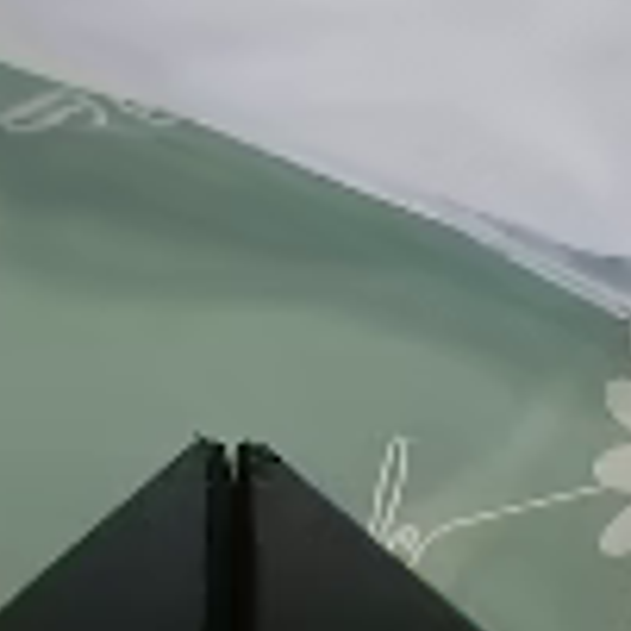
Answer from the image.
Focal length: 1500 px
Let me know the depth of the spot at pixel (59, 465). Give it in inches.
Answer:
About 13.1 inches.
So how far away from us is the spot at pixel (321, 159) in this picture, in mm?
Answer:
About 366 millimeters.
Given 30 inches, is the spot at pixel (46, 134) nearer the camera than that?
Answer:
Yep.
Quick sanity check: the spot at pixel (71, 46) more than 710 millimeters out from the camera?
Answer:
Nope.
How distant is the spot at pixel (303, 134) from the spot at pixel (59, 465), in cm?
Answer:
About 9.8 centimeters.
